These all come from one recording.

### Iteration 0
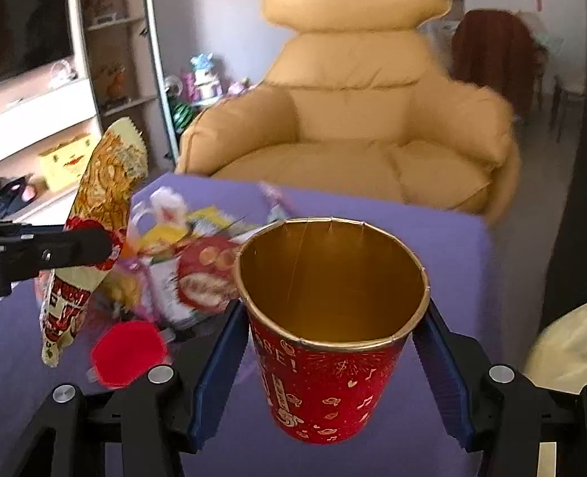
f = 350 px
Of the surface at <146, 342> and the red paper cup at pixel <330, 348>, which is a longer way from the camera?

My answer is the surface at <146, 342>.

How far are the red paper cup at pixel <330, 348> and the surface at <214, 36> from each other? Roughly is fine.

That's roughly 268cm.

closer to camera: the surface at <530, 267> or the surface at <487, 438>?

Pretty sure it's the surface at <487, 438>.

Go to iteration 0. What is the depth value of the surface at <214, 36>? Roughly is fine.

That's 223cm.

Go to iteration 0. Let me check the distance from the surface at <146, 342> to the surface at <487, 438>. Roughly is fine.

Somewhere around 26cm.


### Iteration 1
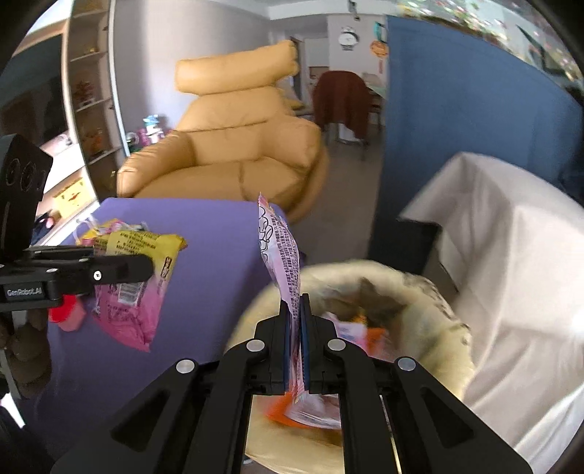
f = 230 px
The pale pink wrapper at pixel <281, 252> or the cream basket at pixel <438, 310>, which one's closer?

The pale pink wrapper is in front.


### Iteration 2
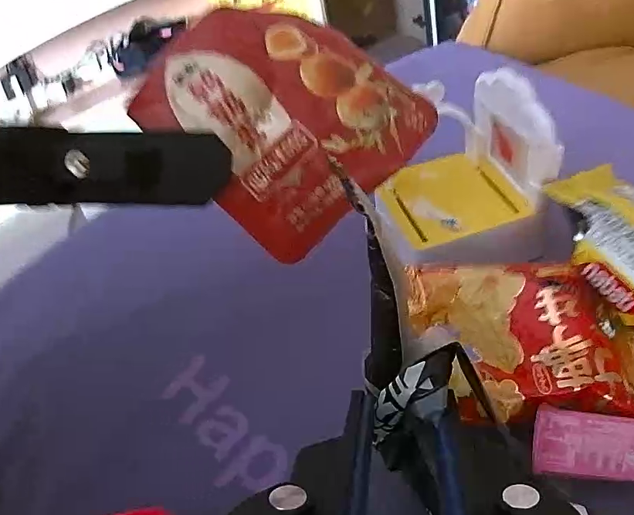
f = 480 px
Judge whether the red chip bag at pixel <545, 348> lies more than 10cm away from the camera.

yes

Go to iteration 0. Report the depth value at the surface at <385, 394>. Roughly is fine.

Roughly 24cm from the viewpoint.

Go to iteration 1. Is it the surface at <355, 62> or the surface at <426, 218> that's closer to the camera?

The surface at <426, 218> is the nearer one.

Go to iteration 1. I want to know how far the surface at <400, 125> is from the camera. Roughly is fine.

Maybe 37cm.

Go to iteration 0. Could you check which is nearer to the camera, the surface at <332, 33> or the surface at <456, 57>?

The surface at <332, 33> is in front.

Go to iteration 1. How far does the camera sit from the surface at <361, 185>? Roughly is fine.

170cm, roughly.

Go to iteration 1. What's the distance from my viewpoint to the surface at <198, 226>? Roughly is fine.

Depth: 38cm.

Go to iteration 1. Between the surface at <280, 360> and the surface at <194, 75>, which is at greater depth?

Farther: the surface at <194, 75>

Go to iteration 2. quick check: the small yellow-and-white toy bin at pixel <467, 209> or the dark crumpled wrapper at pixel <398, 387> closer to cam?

The nearer one is the dark crumpled wrapper.

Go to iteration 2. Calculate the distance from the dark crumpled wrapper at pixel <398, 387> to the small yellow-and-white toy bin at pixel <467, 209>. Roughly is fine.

Around 10cm.

